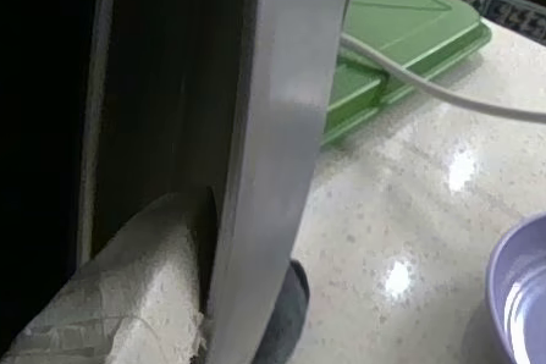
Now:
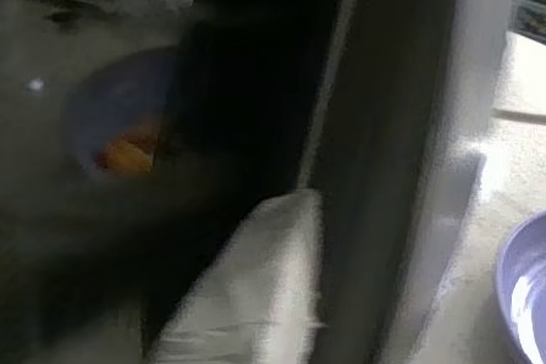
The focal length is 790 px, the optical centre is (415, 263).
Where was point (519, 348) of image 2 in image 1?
[513, 363]
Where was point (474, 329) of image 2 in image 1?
[462, 341]
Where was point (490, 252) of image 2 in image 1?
[479, 257]
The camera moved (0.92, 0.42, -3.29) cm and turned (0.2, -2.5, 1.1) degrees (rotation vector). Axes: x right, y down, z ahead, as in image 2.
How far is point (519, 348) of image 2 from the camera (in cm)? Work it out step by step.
Same point in image 1: (513, 363)
Lens distortion: small
Corrected for the turn = (513, 363) rotated by (-0.2, 2.5, -1.1) degrees = (550, 364)
Shift in x = 550 - 519 = 31 px
Pixels from centre = 550 - 415 = 135 px
Depth = (focal length * move right - pixels from centre * move ahead) / shift = (790 * 0.92 - 135 * (-3.29)) / 31 = (726.8 - (-444.15)) / 31 = 1170.95 / 31 = 37.8 cm
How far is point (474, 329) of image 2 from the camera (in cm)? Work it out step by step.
Same point in image 1: (462, 341)
Lens distortion: small
Corrected for the turn = (462, 341) rotated by (-0.2, 2.5, -1.1) degrees = (498, 343)
Shift in x = 498 - 474 = 24 px
Pixels from centre = 498 - 415 = 83 px
Depth = (focal length * move right - pixels from centre * move ahead) / shift = (790 * 0.92 - 83 * (-3.29)) / 24 = (726.8 - (-273.07)) / 24 = 999.87 / 24 = 41.7 cm
